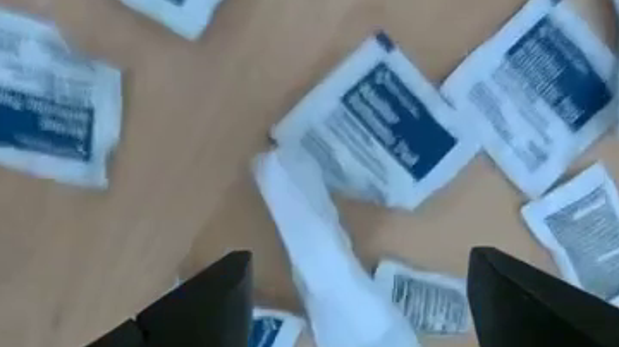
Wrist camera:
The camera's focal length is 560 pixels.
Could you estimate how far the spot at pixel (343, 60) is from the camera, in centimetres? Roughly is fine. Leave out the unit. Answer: 17
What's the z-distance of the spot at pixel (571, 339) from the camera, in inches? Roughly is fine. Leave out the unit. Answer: 3
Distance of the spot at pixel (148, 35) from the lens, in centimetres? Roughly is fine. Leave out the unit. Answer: 17
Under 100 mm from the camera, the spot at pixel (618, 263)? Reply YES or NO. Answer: NO.
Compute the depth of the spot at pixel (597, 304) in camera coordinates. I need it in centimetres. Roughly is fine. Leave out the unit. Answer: 8
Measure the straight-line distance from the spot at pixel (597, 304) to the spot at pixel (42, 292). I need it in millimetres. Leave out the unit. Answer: 167
